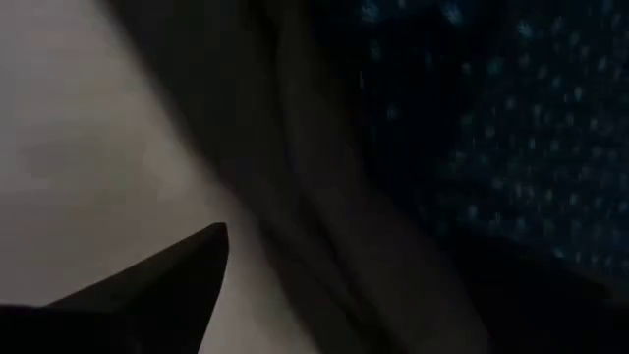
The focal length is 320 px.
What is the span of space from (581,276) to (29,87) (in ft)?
0.538

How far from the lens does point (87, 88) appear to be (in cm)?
11.3

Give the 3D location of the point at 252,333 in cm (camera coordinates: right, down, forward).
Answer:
(-3.2, 7.6, 15.7)

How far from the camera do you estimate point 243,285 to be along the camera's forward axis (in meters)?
0.153

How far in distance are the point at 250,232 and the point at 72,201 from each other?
0.232 ft

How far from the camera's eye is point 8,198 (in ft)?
0.341

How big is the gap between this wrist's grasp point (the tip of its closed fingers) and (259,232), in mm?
60

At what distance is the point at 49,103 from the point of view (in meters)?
0.108

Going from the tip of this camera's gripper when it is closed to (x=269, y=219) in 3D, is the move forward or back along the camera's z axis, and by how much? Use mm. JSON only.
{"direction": "forward", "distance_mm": 47}

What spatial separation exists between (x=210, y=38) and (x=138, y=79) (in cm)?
3.5

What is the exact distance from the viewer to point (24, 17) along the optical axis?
0.103 meters

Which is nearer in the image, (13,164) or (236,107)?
(13,164)

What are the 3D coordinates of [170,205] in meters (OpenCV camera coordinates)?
(-0.061, 0.010, 0.132)

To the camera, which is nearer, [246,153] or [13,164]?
[13,164]

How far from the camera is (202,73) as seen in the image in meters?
0.135

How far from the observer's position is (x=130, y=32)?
119mm

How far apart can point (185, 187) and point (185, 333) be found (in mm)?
69

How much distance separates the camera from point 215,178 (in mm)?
142

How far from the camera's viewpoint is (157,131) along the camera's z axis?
12.7cm

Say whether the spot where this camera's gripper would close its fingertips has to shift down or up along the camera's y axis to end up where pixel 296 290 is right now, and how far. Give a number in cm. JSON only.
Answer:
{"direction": "down", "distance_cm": 4.0}

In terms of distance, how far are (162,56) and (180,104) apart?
20 mm

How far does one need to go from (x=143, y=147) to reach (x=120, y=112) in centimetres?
1.5

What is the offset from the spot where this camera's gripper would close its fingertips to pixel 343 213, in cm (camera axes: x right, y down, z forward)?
(0.0, -0.6, 1.7)

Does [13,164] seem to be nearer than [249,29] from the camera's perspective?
Yes

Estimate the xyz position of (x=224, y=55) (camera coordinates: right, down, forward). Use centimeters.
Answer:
(-4.1, -5.5, 14.0)
